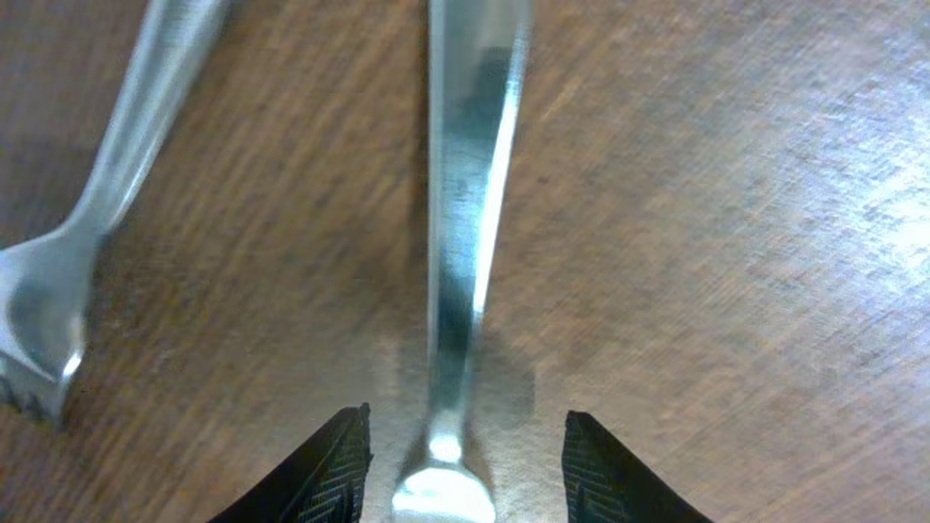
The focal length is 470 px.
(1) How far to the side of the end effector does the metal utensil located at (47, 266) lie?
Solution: left by 9.4 cm
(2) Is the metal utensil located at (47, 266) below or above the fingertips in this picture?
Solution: above
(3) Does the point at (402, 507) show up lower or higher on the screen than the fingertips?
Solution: lower
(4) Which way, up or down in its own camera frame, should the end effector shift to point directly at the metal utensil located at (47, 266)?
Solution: up
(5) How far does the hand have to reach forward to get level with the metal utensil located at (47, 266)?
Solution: 2.4 cm
